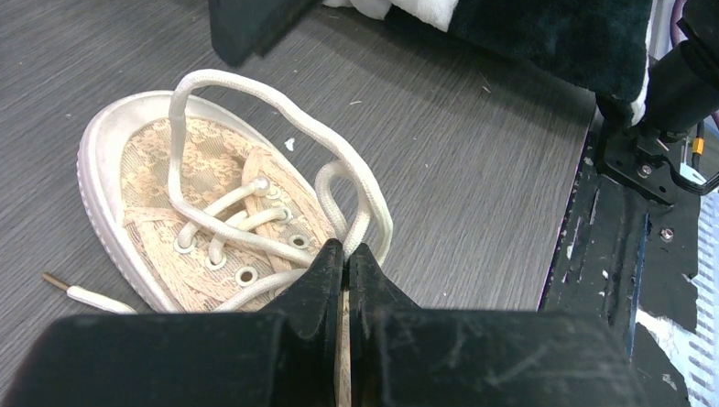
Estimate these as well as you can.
nearer of the spot at pixel (245, 265) and the spot at pixel (538, 15) - the spot at pixel (245, 265)
the spot at pixel (71, 195) depth (from camera) - 0.21 m
distance from camera to the spot at pixel (179, 228) - 0.16 m
estimated depth of the spot at pixel (17, 27) - 0.25 m
the spot at pixel (416, 124) distance to camera - 0.30 m
depth to the spot at pixel (411, 198) - 0.27 m
range the spot at pixel (71, 195) to the spot at pixel (17, 27) - 0.13 m
